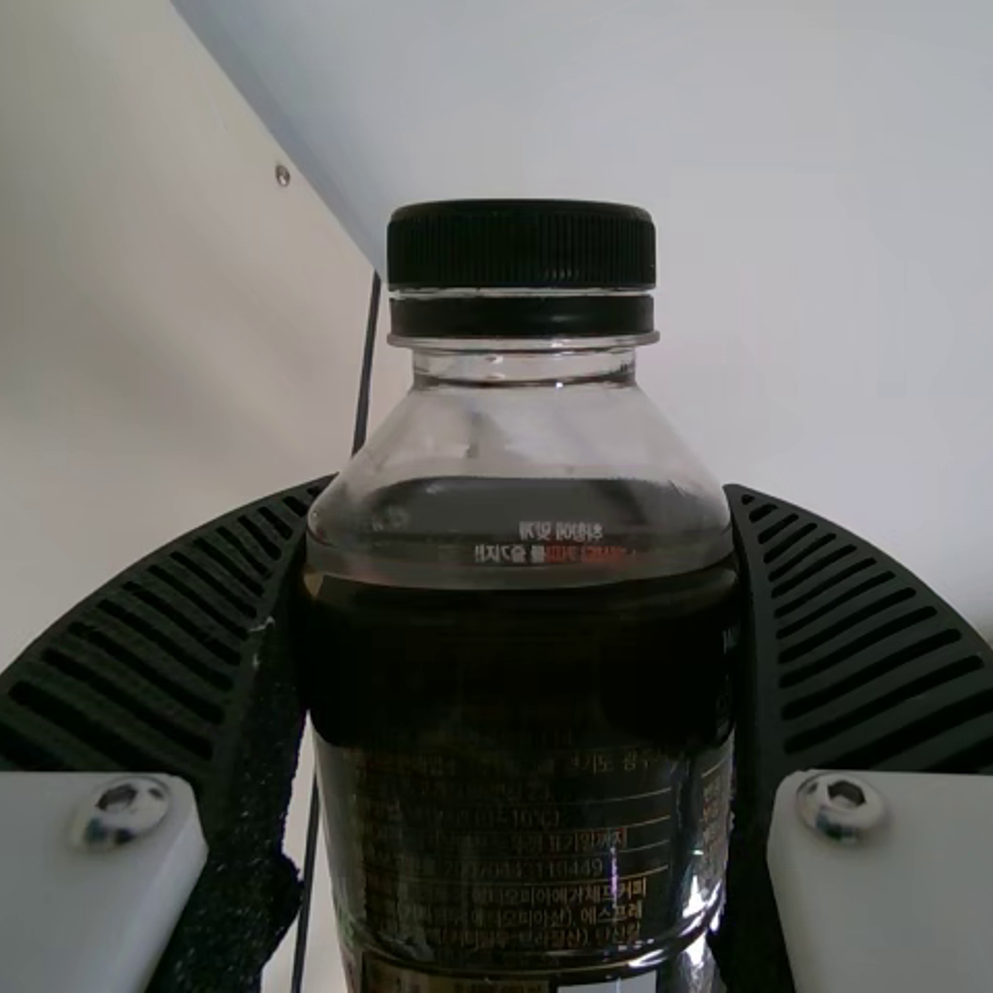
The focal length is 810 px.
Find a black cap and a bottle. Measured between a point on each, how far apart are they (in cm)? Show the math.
Black cap: pixel (449, 243), depth ≈ 10.0 cm
Bottle: pixel (518, 629), depth ≈ 9.1 cm
Gap across the image ≈ 4.7 cm
Depth gap = 10.0 - 9.1 = 0.9 cm
Straight-line distance = √(gap across the image² + depth gap²) = √(4.7² + 0.9²) = 4.8 cm
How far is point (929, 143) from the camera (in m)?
0.551
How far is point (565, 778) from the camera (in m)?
0.094
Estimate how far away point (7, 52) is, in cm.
35.9
